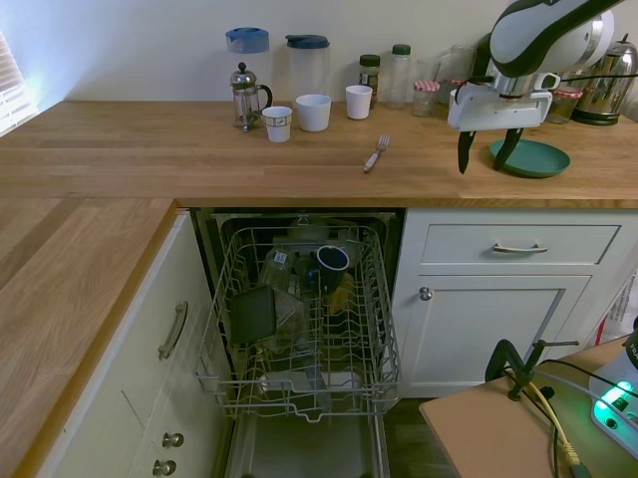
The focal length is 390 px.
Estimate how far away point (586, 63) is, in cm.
59.1
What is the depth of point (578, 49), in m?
0.559
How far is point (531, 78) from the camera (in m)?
0.678
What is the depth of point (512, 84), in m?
0.682
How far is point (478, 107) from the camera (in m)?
0.720
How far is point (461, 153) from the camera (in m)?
0.799
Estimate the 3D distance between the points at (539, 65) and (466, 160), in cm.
25.2
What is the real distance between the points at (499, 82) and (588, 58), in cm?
13.7
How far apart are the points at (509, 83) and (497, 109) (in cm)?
5.6
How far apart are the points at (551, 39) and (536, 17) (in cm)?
3.5
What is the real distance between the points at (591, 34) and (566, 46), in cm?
4.4
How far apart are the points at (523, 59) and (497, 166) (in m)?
0.316
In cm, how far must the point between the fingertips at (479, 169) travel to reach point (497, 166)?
4.0
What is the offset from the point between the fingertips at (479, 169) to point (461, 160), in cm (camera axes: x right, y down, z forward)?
-4.9, -1.4, -2.5
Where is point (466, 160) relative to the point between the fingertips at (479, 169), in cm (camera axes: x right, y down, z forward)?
-4.3, -1.2, -3.6
